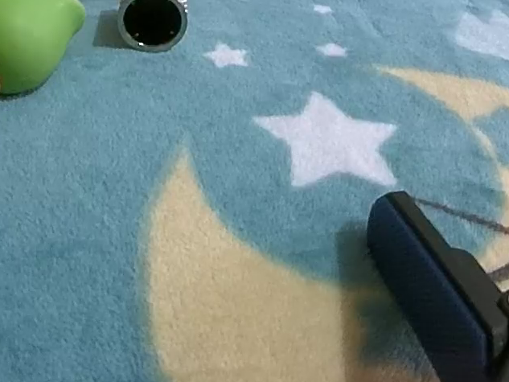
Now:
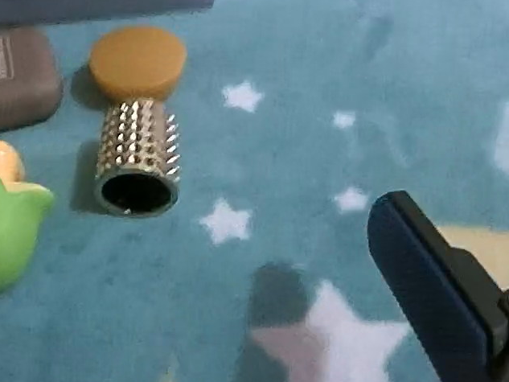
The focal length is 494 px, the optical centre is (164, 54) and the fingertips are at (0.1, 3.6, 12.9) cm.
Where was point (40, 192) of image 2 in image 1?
[75, 5]
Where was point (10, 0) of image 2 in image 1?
out of view
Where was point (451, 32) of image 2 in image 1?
out of view
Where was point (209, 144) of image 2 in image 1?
[210, 13]
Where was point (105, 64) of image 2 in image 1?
out of view
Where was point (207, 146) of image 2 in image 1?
[209, 14]
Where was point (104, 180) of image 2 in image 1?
[127, 5]
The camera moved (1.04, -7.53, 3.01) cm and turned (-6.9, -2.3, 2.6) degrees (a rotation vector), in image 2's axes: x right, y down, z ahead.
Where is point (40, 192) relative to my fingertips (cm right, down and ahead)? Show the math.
Same point in image 1: (75, 5)
Lens distortion: small
Corrected for the turn = (75, 5) rotated by (6.9, 2.3, -2.6) degrees = (90, -52)
Shift in y = -52 − 192 = -244 px
Pixels from centre = -52 − 54 = -106 px
Depth = (focal length × move down − pixels from centre × move ahead) / shift = (494 × (-7.53) − (-106) × 3.01) / (-244) = (-3719.82 − (-319.06)) / (-244) = -3400.76 / (-244) = 13.9 cm
Right of the camera ≈ -3.7 cm
Down from the camera ≈ 4.1 cm
From the fingertips = (right, down, depth) − fingertips = (-3.7, 4.1, 13.9) − (0.1, 3.6, 12.9) = (-3.8, 0.5, 1.0) cm
Is that point where the fingertips would close? maybe
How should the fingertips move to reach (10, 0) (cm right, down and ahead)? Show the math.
Same point in image 1: out of view, so can't triangulate
Depth by eye ≈ 22.2 cm
Right of the camera ≈ -7.2 cm
Down from the camera ≈ -2.5 cm
From the fingertips = (right, down, depth) − fingertips = (-7.2, -2.5, 22.2) − (0.1, 3.6, 12.9) = (-7.3, -6.1, 9.3) cm
Is that point where the fingertips would close? no
